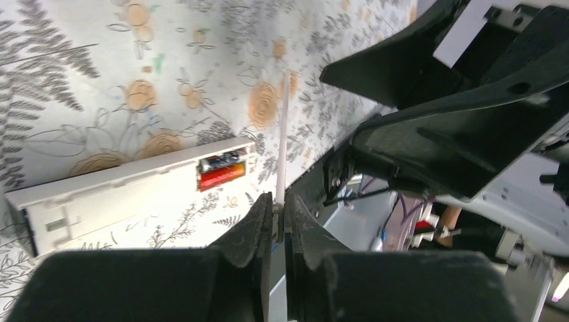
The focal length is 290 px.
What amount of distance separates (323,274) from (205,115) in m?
0.200

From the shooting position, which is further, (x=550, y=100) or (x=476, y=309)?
(x=550, y=100)

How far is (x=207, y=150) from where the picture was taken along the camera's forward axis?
20.5 centimetres

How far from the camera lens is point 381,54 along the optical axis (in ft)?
0.727

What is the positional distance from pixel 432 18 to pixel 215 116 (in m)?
0.177

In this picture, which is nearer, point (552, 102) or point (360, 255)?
point (360, 255)

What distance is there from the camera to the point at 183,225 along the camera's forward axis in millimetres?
225

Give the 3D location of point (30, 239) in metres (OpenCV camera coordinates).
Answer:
(-0.112, 0.033, 0.125)

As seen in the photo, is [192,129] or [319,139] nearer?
[192,129]

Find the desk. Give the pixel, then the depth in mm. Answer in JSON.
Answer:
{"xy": [80, 80], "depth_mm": 145}

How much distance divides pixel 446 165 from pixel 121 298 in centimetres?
18.1

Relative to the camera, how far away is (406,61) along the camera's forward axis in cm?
22.7

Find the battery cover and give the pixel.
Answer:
(282, 144)

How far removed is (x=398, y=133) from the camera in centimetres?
15.4

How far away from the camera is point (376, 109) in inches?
20.58

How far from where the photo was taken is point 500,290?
0.032 meters

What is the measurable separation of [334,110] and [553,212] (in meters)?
0.327

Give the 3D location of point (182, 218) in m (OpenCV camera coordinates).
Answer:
(-0.080, 0.042, 0.222)

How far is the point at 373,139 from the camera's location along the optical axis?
0.156m
